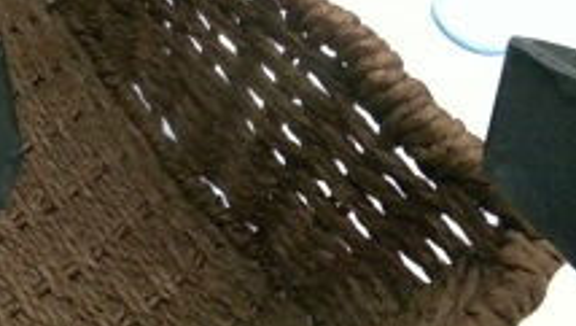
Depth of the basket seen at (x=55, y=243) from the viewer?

200 mm

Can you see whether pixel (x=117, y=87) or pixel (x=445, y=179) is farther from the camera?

Pixel (x=117, y=87)

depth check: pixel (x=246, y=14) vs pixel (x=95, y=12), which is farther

Pixel (x=95, y=12)

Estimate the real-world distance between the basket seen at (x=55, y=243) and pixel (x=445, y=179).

140 mm

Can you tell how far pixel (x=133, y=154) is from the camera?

223 mm

